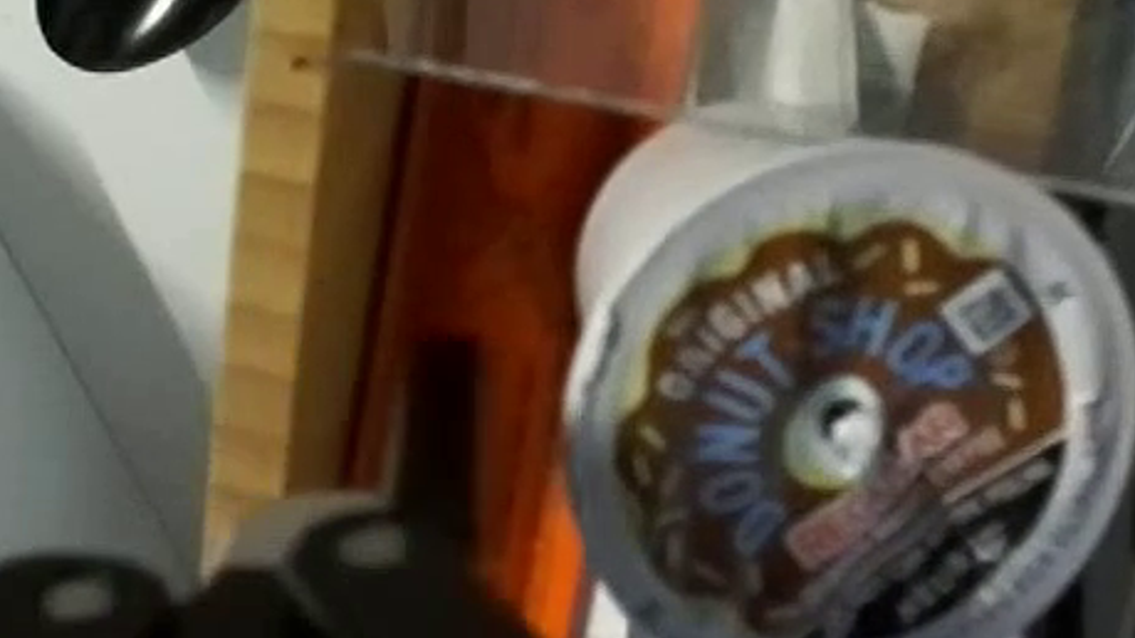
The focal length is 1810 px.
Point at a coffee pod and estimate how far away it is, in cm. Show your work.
Pixel: (856, 344)
Edge pixels: (567, 397), (1132, 438)
Apparent span = sqrt((1132 - 567)**2 + (438 - 397)**2) = 566 px
Actual span ~ 4.8 cm
Distance = focal length * actual span / apparent span = 1810 * 4.8 / 566 = 15.3 cm
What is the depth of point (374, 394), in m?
0.194
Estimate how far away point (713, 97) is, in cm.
18.0
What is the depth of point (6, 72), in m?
0.675
